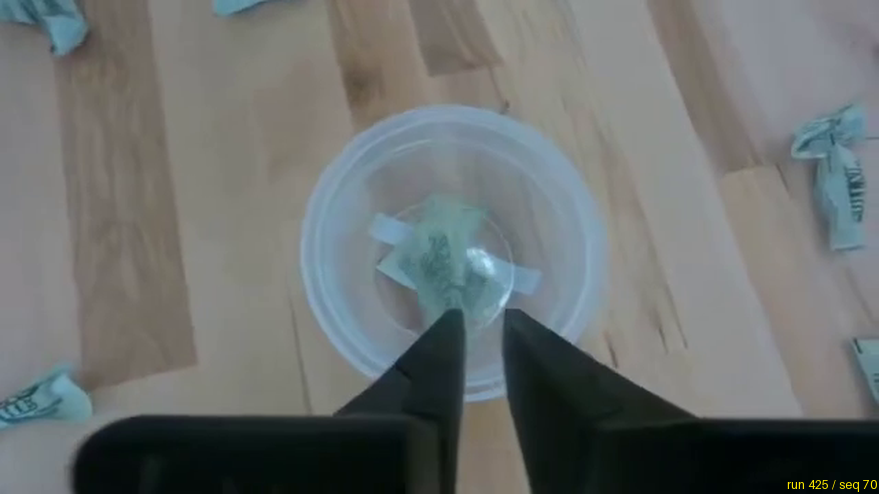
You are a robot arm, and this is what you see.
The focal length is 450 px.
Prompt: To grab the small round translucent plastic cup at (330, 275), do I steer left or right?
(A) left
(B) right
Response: A

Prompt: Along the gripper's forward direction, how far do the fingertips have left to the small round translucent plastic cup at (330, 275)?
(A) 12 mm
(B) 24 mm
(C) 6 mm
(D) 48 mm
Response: D

